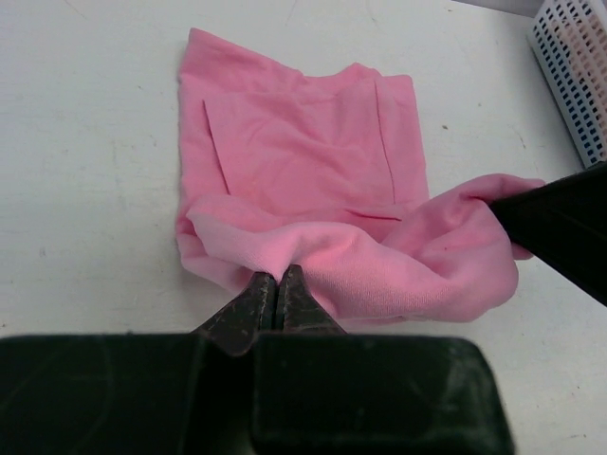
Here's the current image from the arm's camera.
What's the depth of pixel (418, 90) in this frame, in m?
0.432 m
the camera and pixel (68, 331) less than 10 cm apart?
No
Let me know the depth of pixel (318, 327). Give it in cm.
8.5 cm
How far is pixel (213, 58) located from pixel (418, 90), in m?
0.235 m
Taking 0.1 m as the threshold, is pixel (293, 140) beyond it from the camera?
Yes
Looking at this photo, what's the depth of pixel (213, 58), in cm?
35.4 cm
